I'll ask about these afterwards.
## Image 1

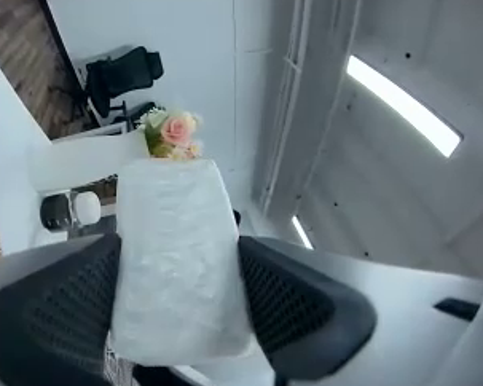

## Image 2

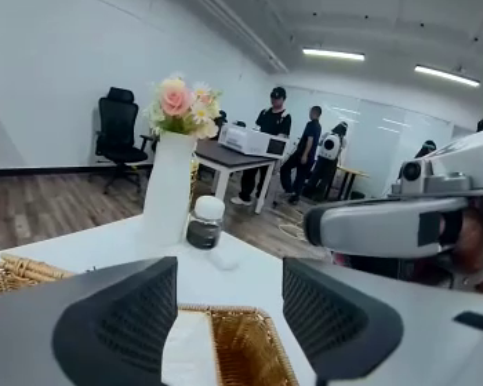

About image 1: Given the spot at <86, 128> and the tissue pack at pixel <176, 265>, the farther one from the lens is the spot at <86, 128>.
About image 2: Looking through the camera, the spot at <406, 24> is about 2.33 meters away.
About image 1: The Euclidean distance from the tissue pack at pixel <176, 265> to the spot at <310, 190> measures 5.20 meters.
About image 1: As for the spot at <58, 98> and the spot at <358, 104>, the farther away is the spot at <358, 104>.
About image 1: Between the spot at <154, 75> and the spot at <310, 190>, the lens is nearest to the spot at <154, 75>.
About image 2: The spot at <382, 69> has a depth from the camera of 3.53 meters.
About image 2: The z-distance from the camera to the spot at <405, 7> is 1.98 meters.
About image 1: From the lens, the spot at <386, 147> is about 3.03 meters away.
